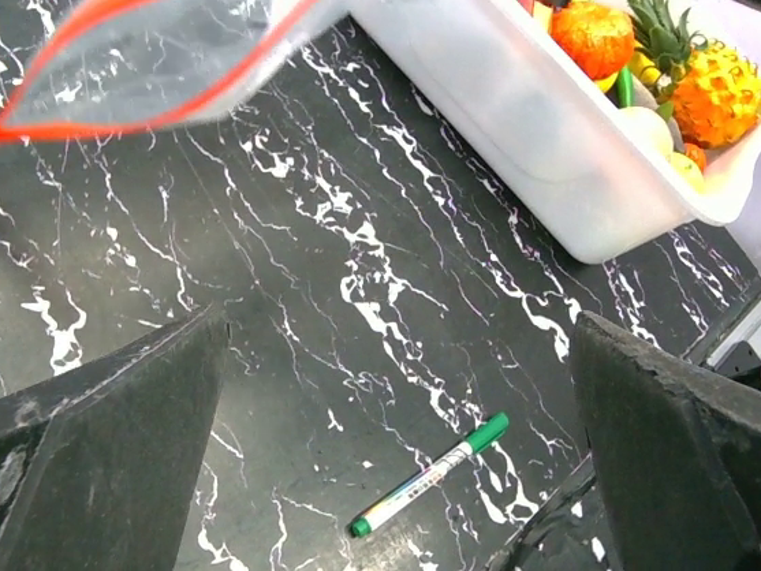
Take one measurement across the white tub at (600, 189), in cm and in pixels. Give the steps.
Real size ≈ 37.0 cm
Opposite edges: (365, 29), (743, 204)
Apparent size = √((743 - 365)² + (204 - 29)²) = 417 px
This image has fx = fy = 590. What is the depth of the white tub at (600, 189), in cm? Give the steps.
Depth = focal length × real size / apparent size = 590 × 37.0 / 417 = 52.4 cm
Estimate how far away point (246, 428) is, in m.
0.353
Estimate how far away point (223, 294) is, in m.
0.385
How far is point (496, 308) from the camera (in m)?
0.495
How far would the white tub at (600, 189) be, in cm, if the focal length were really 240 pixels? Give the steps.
Depth = focal length × real size / apparent size = 240 × 37.0 / 417 = 21.3 cm
